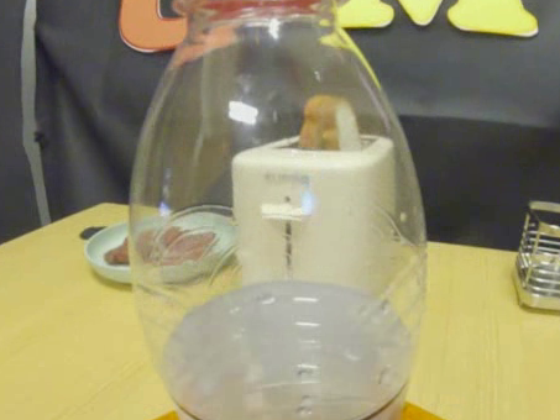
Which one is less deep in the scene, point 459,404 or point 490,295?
point 459,404
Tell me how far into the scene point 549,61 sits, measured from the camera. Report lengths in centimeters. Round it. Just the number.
48
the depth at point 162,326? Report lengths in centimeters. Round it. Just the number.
8
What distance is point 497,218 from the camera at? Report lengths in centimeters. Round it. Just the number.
56
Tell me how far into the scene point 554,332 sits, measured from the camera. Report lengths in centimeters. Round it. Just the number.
28
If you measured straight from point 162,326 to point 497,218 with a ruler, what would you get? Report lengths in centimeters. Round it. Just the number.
60
